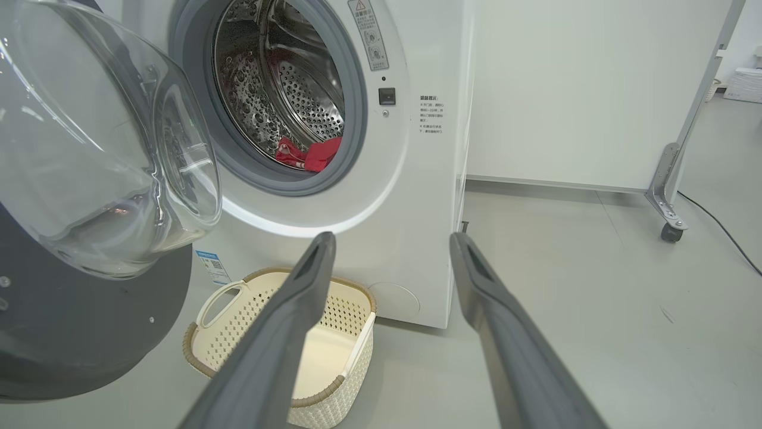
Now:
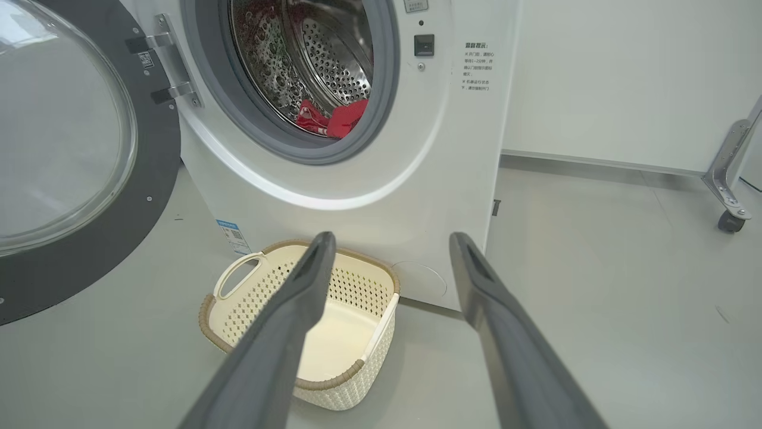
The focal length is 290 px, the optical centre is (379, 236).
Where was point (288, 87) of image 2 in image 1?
[266, 123]
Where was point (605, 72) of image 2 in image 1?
[553, 106]
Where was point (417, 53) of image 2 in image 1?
[381, 103]
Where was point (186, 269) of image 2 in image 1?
hidden
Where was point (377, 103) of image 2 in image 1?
[349, 143]
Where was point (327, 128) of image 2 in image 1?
[305, 163]
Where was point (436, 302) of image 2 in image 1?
[411, 320]
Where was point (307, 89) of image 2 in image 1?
[284, 124]
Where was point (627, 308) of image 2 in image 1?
[585, 317]
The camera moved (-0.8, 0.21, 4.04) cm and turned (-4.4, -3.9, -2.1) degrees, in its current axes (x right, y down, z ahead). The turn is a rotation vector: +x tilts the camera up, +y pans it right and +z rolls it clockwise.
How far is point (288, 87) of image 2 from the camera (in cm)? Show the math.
Same point in image 1: (266, 123)
Lens distortion: small
Without the rotation = (266, 123) rotated by (4.4, 3.9, 2.1) degrees = (289, 96)
Disparity in y = 96 - 87 = 9 px, too small to triangulate
Depth by eye ≈ 69.2 cm
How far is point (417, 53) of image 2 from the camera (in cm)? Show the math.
Same point in image 1: (381, 103)
Lens distortion: small
Without the rotation = (381, 103) rotated by (4.4, 3.9, 2.1) degrees = (407, 75)
Disparity in y = 75 - 53 = 22 px
Pixels from centre = 75 - 236 = -161 px
Depth = (focal length × move down - pixels from centre × move ahead) / disparity = (290 × 0.21 - (-161) × 4.04) / 22 = (60.9 - (-650.44)) / 22 = 711.34 / 22 = 32.3 cm
